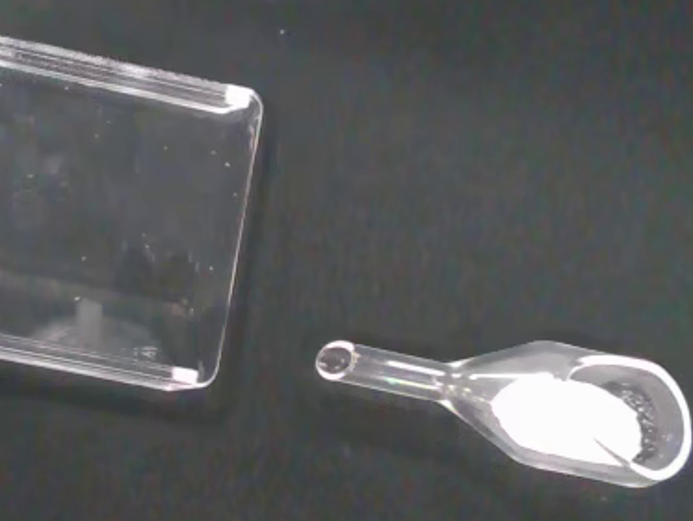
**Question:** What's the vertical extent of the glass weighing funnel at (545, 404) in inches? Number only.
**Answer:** 0.8

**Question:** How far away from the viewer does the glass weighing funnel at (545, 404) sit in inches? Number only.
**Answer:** 12.7

